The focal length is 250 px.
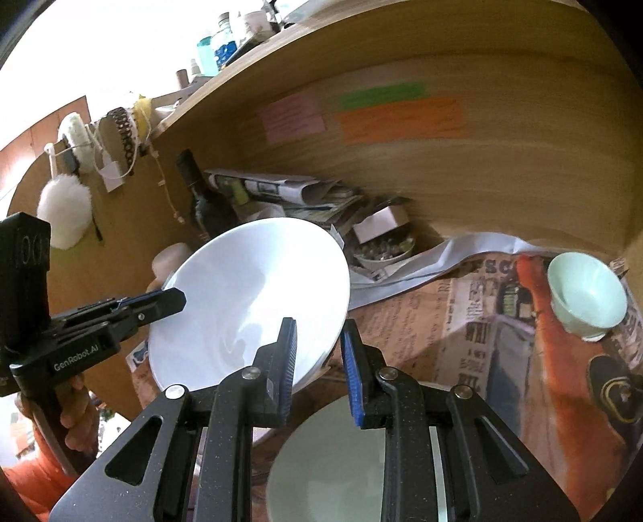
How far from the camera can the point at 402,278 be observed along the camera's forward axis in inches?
13.79

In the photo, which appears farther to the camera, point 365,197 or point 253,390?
point 365,197

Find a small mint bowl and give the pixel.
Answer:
(587, 297)

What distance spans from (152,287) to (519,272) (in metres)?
0.592

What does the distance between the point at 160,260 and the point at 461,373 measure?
0.449 metres

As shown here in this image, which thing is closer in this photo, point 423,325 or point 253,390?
point 253,390

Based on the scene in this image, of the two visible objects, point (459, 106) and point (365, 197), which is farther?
point (365, 197)

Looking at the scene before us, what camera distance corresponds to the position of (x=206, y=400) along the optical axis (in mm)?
67

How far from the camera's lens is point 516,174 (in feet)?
0.824

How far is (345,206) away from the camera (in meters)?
0.377

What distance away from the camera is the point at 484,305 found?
270 millimetres

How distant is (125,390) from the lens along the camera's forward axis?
0.341 metres

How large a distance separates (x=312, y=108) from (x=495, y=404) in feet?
1.644

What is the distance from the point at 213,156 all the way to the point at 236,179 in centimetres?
14.5

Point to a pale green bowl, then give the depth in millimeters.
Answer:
(338, 466), 161 millimeters

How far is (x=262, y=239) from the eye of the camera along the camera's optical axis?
0.188 metres

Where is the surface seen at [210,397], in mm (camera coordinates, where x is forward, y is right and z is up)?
(69, -34, -43)

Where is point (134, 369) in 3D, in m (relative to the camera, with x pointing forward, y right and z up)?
(0.329, -0.317, -0.183)

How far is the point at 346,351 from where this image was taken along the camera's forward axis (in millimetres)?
99
